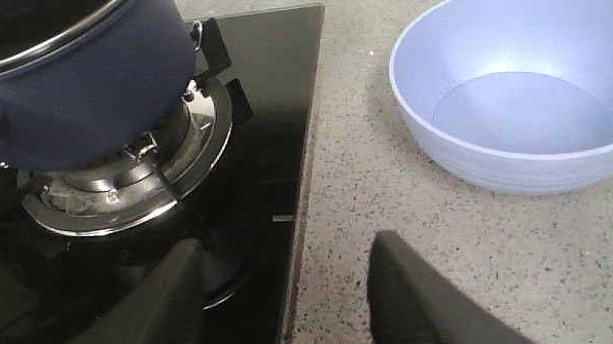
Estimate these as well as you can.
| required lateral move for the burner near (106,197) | left |
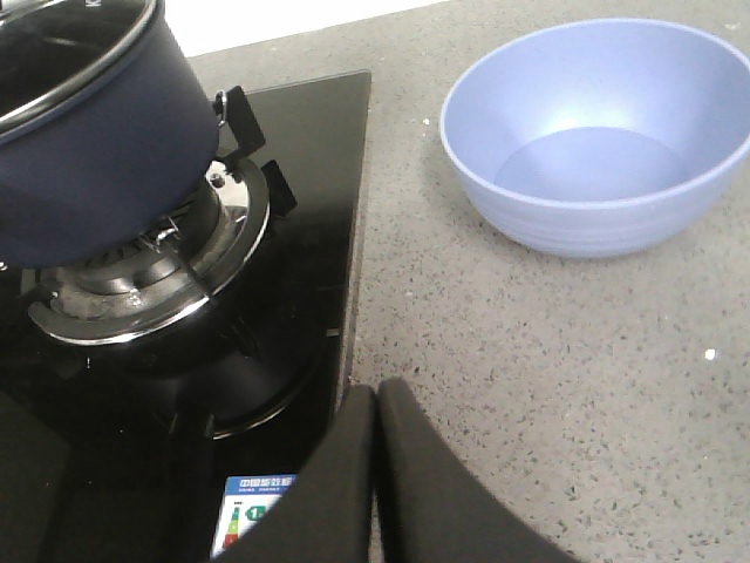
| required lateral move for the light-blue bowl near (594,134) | right |
